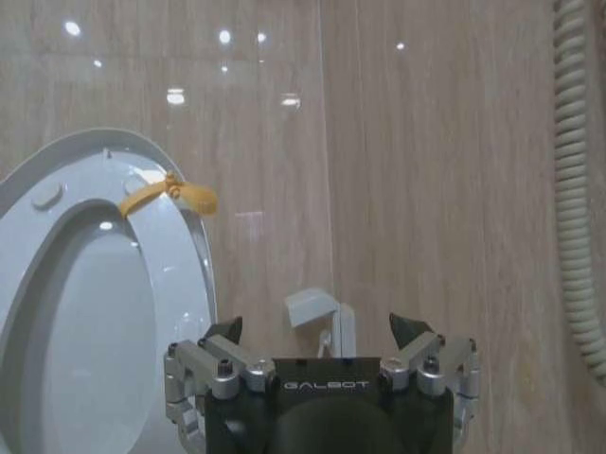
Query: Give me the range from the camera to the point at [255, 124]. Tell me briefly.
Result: From the viewpoint of this photo, the point at [255, 124] is 31.4 inches away.
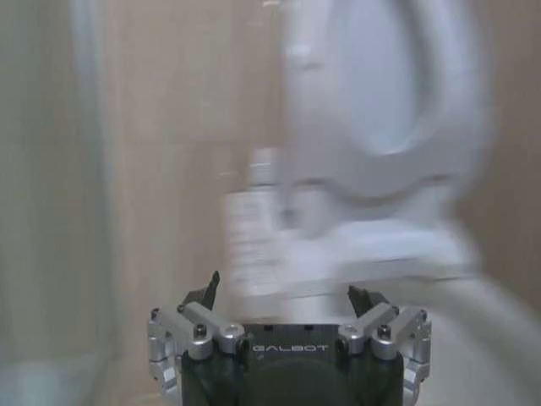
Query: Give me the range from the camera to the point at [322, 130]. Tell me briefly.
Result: From the viewpoint of this photo, the point at [322, 130] is 18.8 inches away.
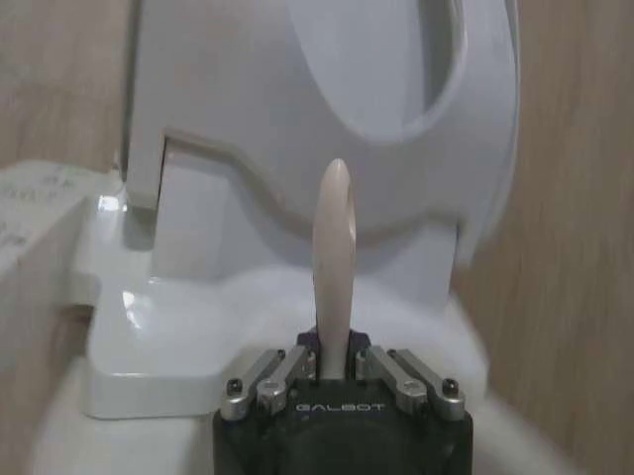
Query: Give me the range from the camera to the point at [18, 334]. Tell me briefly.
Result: From the viewpoint of this photo, the point at [18, 334] is 6.8 inches away.
